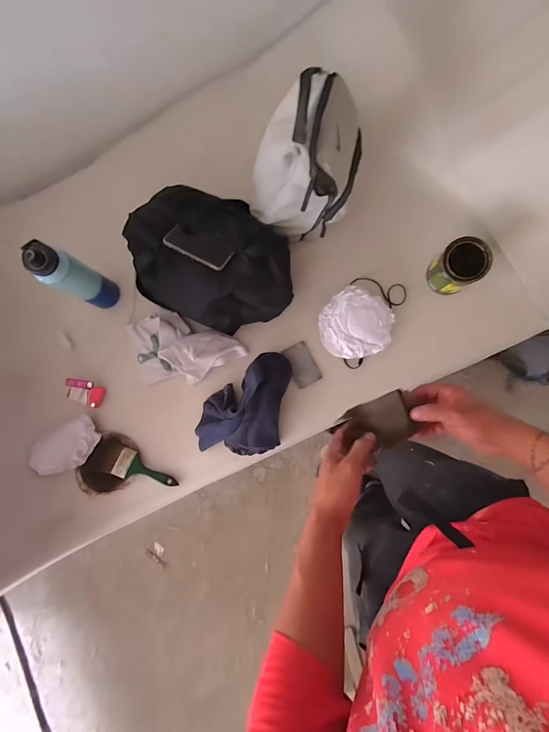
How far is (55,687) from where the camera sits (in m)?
1.399

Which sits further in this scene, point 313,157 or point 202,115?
point 202,115

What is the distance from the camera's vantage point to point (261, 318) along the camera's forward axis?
851mm

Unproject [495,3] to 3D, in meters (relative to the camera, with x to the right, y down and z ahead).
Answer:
(0.447, -0.731, 0.667)

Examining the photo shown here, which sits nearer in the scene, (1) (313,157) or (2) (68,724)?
(1) (313,157)

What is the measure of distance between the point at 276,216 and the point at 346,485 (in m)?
0.651

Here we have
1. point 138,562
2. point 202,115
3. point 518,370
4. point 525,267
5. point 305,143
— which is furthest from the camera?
point 138,562

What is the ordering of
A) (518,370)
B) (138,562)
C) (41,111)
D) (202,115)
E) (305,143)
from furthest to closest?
(138,562)
(518,370)
(202,115)
(41,111)
(305,143)

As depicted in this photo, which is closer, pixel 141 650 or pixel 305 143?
pixel 305 143

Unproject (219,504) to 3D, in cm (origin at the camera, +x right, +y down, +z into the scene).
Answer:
(-23.3, 58.8, 140.4)

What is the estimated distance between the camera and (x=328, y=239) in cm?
90.0

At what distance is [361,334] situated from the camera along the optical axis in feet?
2.797

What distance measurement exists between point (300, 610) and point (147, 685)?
155.0 cm

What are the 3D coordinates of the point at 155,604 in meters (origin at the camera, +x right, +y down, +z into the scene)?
(-0.503, 1.009, 1.393)

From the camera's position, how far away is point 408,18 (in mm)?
764

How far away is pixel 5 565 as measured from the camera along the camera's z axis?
2.473 ft

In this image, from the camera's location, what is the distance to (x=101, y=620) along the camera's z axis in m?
1.423

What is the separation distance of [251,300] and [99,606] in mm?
1527

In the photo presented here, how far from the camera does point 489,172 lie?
77.2 centimetres

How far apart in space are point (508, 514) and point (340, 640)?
0.895 ft

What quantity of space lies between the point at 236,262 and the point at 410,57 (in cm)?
63.5

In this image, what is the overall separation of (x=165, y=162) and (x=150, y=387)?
643 mm

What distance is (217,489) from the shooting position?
1386 mm
